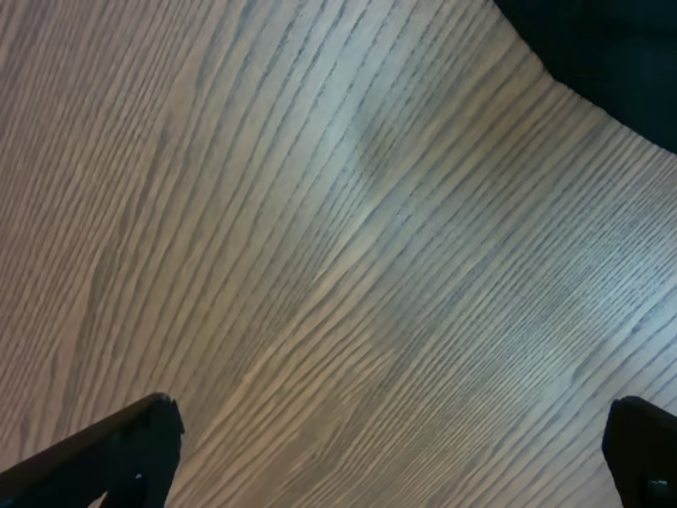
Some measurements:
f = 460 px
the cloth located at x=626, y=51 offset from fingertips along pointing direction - 6.6 inches
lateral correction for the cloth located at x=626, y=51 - Right
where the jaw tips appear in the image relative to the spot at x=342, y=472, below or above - Above
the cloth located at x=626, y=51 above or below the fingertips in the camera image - Above
